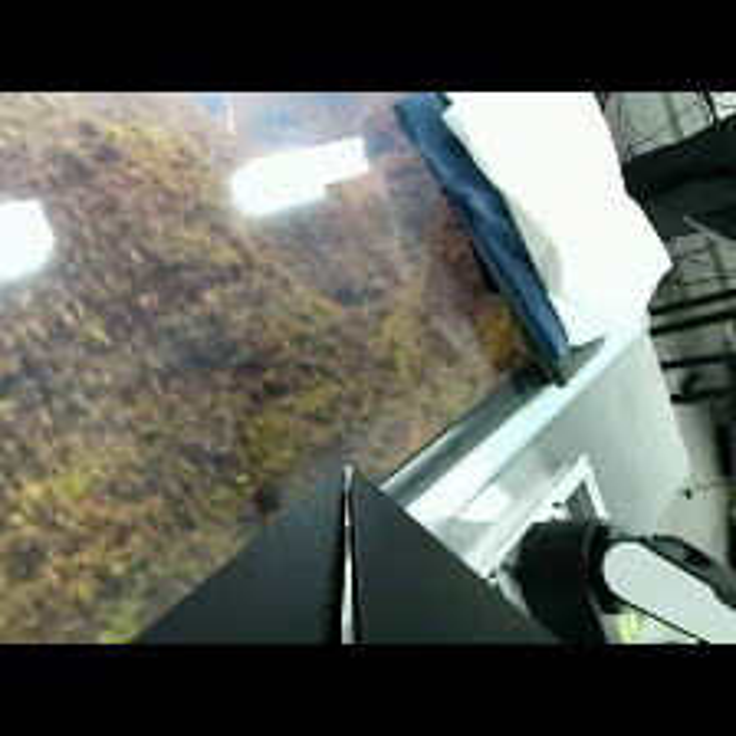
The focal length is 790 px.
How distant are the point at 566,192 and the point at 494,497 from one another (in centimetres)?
33.6

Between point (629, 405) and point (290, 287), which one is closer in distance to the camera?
point (290, 287)

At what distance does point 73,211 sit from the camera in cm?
50.5

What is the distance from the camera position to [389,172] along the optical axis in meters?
0.773

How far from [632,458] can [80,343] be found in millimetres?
825

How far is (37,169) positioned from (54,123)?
0.038 meters

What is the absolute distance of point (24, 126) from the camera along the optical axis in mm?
493

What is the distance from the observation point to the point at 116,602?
0.480m

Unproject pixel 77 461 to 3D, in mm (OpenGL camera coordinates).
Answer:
(-161, -49, -478)

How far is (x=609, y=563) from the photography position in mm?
733

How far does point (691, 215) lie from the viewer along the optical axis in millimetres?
2121

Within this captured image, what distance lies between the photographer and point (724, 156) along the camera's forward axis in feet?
6.543

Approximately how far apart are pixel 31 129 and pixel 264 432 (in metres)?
0.260

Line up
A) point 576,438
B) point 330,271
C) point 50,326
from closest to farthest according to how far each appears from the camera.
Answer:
point 50,326 < point 330,271 < point 576,438

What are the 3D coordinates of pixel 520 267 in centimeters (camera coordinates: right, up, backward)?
(18.9, 12.1, -84.1)

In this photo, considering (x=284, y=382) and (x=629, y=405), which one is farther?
(x=629, y=405)

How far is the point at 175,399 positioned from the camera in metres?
0.539

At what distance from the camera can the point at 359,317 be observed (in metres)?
0.703

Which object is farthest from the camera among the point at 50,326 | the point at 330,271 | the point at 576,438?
the point at 576,438

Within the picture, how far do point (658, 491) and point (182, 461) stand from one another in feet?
2.710

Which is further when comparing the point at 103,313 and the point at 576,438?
the point at 576,438

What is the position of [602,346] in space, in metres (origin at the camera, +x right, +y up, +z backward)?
(0.347, 0.046, -1.054)

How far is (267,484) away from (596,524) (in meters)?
0.358
